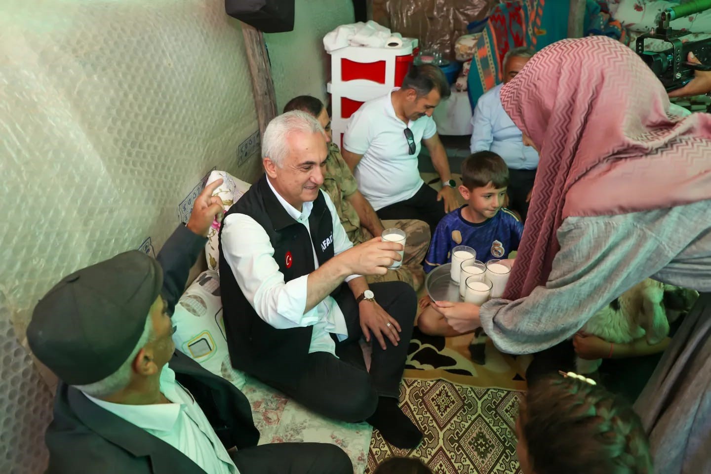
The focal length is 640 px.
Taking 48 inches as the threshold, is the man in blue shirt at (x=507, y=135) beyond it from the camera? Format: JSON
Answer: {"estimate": true}
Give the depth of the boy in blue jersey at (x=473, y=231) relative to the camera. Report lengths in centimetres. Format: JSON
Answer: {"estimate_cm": 206.3}
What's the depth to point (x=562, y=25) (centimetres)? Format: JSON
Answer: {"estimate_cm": 311.5}
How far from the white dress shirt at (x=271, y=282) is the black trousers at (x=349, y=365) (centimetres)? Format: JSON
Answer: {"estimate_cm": 40.7}
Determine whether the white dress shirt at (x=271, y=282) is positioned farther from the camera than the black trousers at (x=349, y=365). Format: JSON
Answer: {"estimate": false}
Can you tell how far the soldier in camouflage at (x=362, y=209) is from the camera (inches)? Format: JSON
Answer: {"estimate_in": 88.2}
